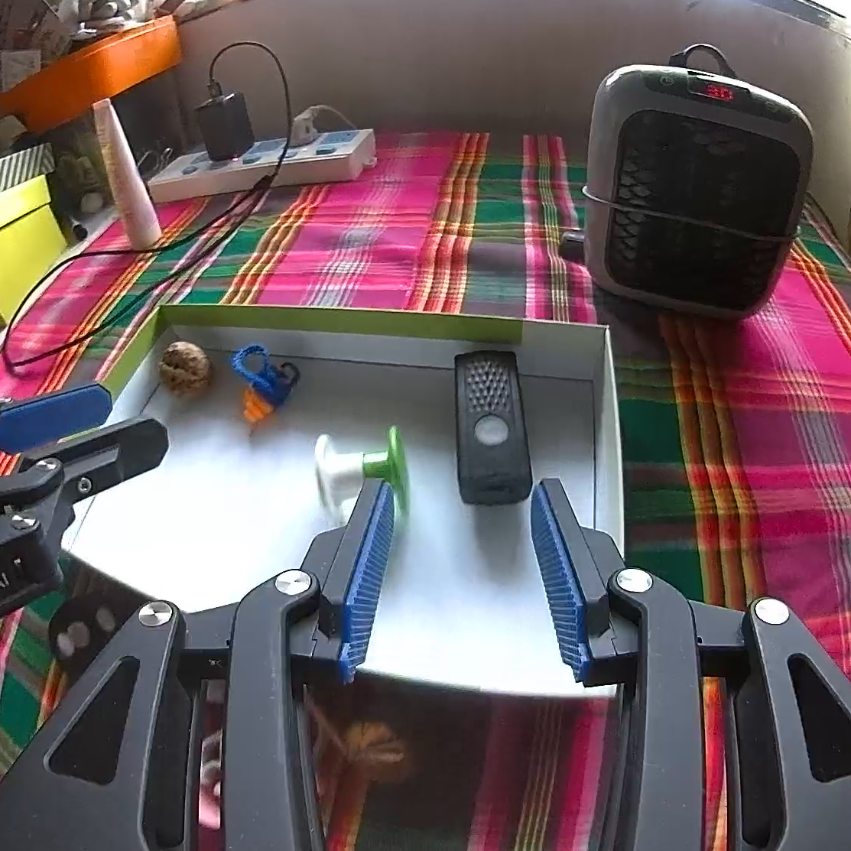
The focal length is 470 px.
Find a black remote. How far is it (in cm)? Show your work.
Location: (492, 446)
Edges: (457, 428), (525, 426)
Size in the image = √((525 − 457)² + (428 − 426)²) = 68 px
Physical size ≈ 2.6 cm
Depth = focal length × physical size ÷ size in the image = 470 × 2.6 ÷ 68 = 18.0 cm
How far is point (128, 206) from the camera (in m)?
0.319
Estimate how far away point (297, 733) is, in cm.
4.6
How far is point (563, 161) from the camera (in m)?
0.401
